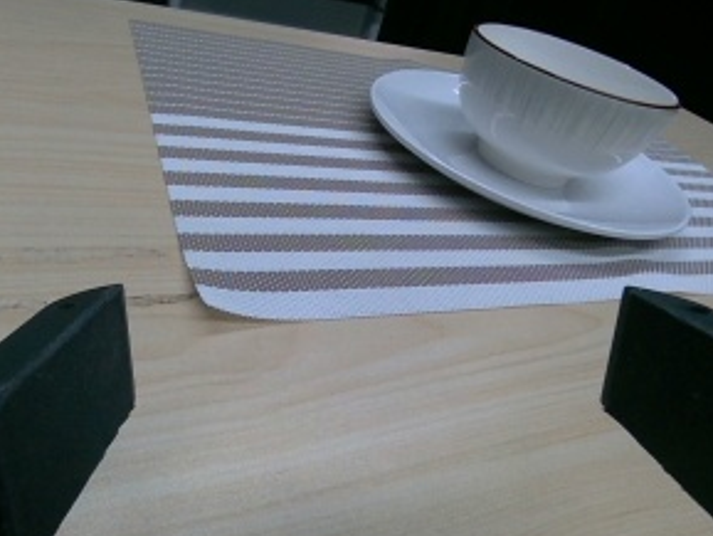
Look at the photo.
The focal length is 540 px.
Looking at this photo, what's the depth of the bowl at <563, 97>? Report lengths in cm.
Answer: 25.8
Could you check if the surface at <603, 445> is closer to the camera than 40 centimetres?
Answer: yes
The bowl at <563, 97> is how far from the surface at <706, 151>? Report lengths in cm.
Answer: 34.1
